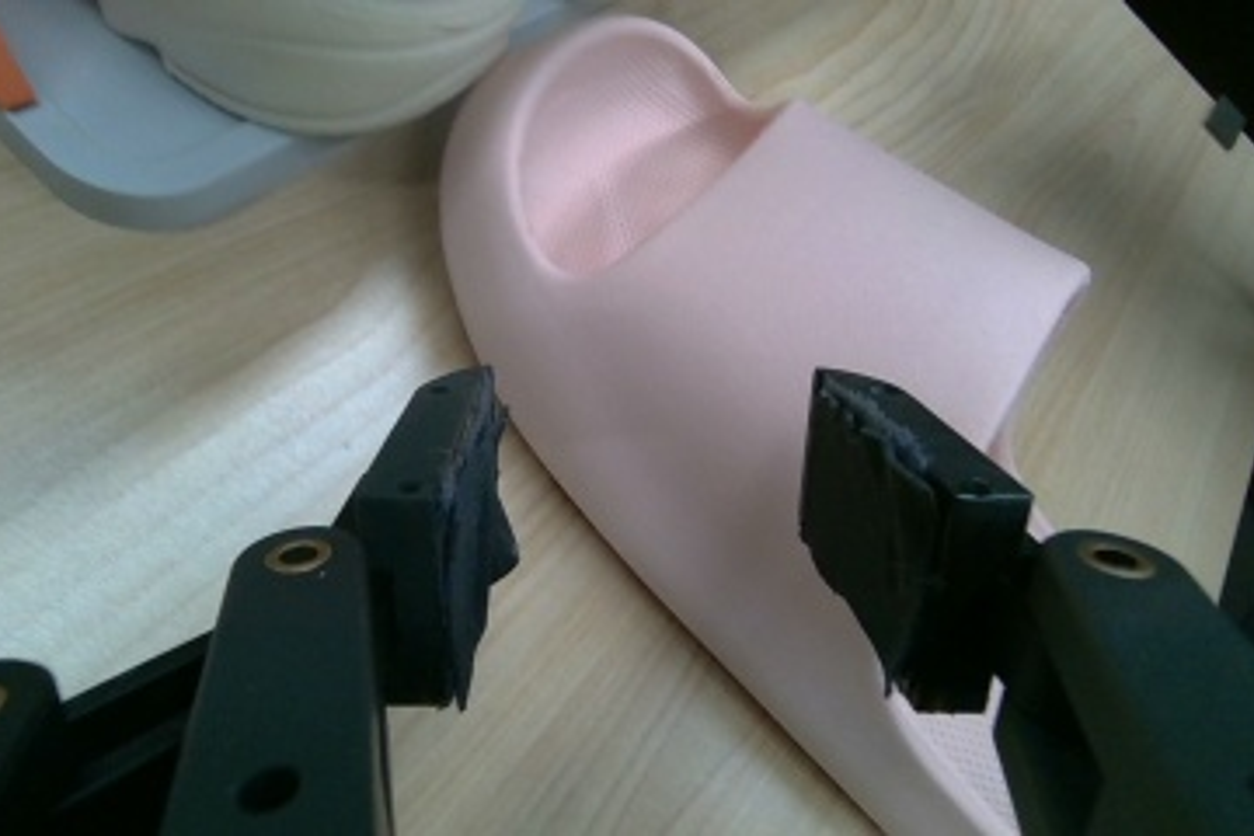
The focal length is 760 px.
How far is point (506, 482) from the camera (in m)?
0.171
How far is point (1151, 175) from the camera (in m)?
0.369
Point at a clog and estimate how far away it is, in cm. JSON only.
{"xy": [315, 64], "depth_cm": 14.9}
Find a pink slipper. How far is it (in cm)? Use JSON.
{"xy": [698, 252], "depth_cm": 14.9}
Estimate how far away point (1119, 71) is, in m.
0.400
